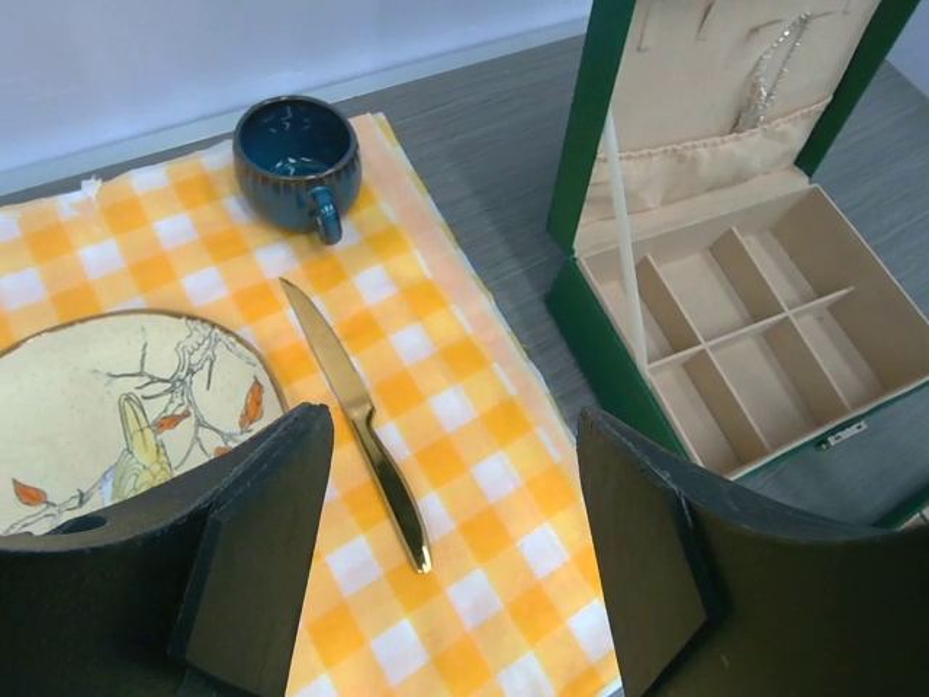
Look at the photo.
Please estimate the fingertips' distance from the box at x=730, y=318. 36.2 cm
